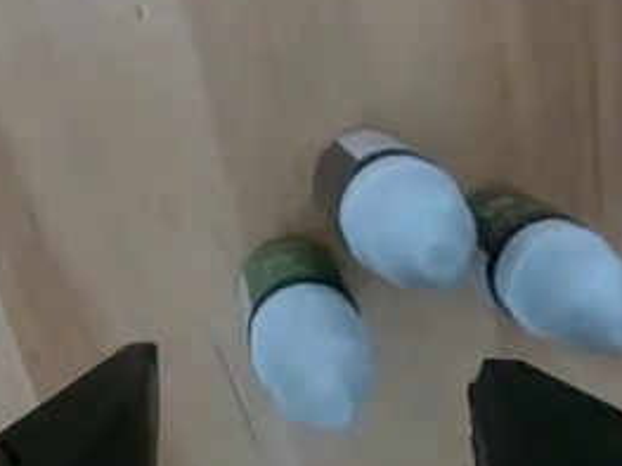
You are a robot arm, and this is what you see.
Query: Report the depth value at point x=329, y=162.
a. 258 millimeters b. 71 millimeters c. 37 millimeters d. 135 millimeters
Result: d
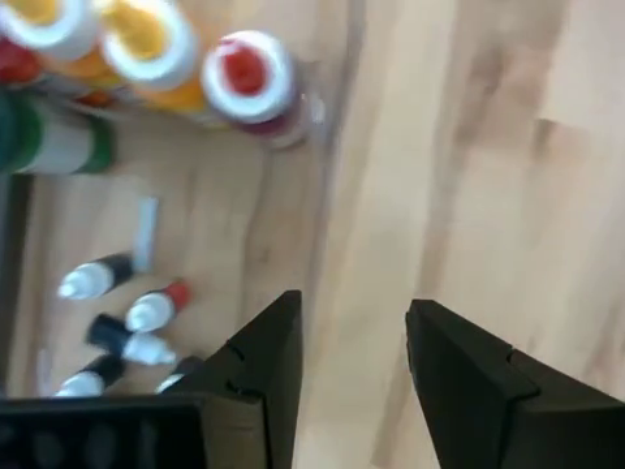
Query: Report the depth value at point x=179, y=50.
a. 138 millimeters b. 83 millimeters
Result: a
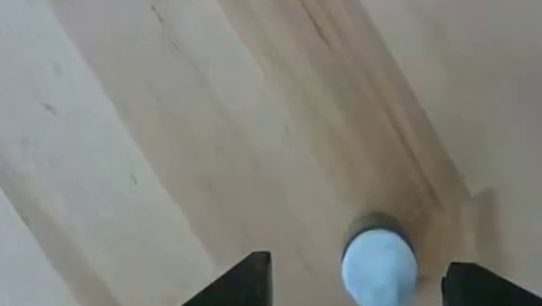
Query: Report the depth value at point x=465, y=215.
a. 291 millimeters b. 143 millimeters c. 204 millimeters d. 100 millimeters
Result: b
